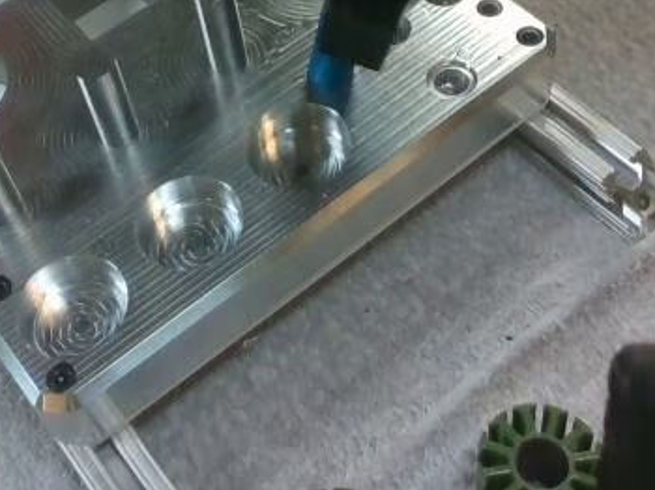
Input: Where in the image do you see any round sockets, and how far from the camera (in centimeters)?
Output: <191, 219>, 41.4 centimeters
